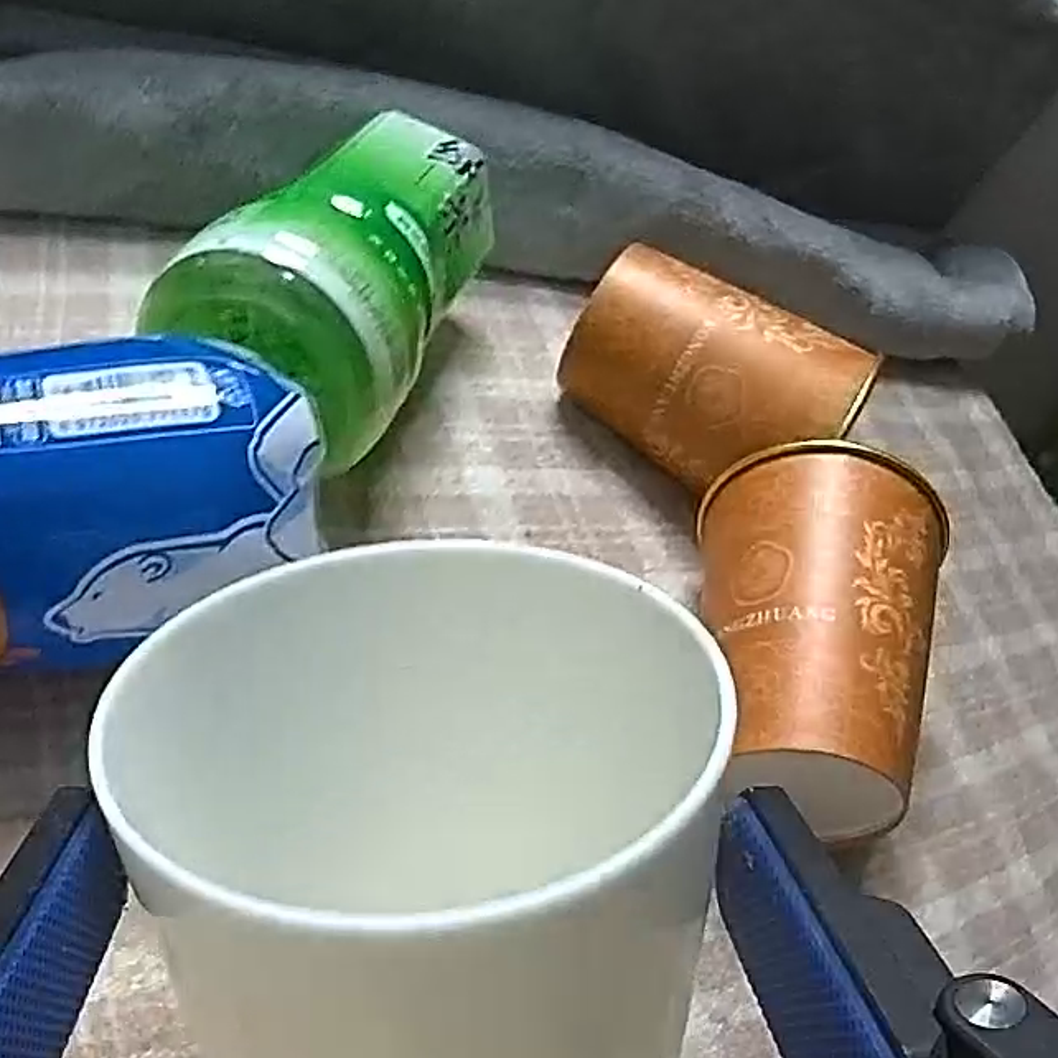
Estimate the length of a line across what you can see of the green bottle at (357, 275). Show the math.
Physical size: about 5.2 cm
Edge pixels: (255, 199), (432, 331)
Size in the image = sqrt((432 - 255)^2 + (331 - 199)^2) = 221 px
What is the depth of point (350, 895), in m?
0.152
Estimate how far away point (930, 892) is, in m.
0.241
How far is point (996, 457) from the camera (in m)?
0.408
